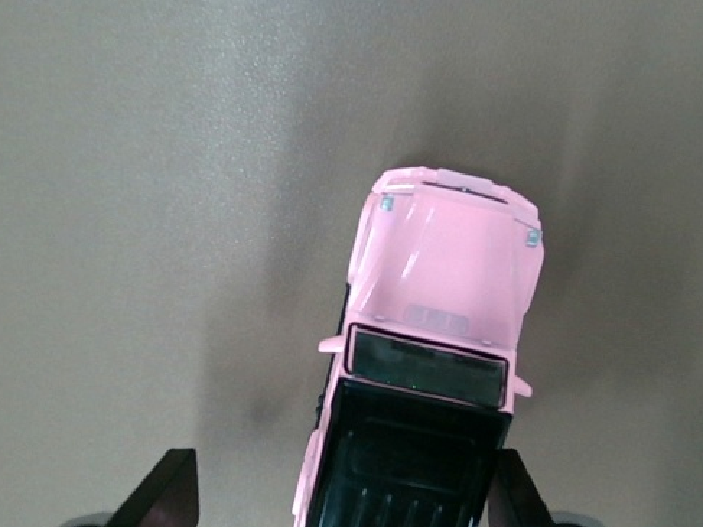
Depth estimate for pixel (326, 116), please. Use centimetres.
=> 16.4 centimetres.
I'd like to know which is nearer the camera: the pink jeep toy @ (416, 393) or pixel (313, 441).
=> The pink jeep toy @ (416, 393).
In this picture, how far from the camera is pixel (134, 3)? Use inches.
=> 6.3 inches.
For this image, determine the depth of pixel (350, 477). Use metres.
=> 0.134 metres.
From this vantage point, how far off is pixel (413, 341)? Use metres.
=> 0.142 metres.
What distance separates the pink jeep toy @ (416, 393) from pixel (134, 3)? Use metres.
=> 0.132 metres.
